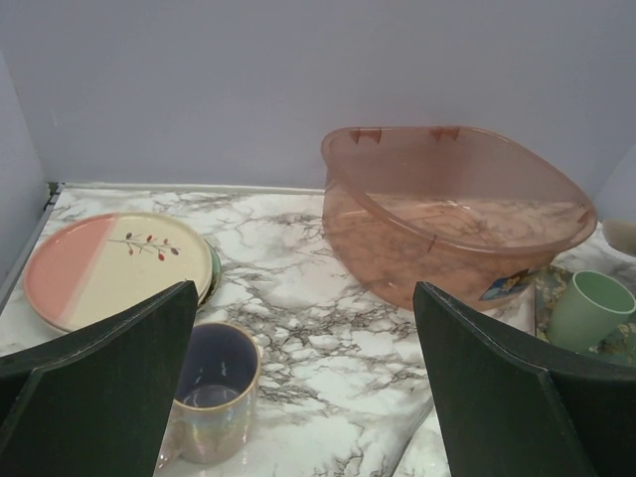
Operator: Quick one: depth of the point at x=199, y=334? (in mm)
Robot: 355 mm
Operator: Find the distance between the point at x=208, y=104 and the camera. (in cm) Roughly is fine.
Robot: 64 cm
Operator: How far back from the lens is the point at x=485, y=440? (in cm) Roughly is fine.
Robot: 9 cm
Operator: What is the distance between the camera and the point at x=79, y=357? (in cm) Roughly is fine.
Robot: 8 cm
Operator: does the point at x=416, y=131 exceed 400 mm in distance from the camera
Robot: Yes
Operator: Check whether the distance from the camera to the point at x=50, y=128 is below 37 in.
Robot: Yes
